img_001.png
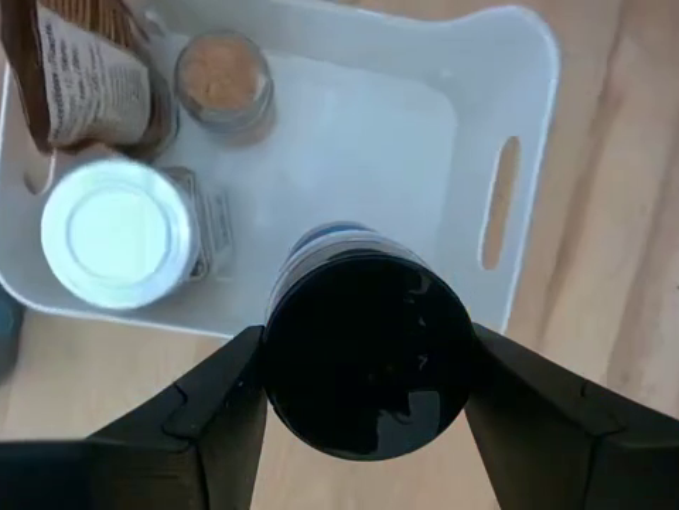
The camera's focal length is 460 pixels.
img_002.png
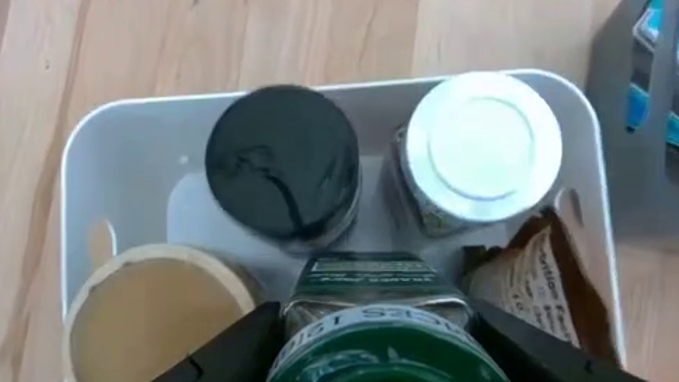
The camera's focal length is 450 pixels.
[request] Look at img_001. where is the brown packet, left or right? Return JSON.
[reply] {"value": "left"}
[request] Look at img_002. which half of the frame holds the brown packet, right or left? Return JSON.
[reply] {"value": "right"}
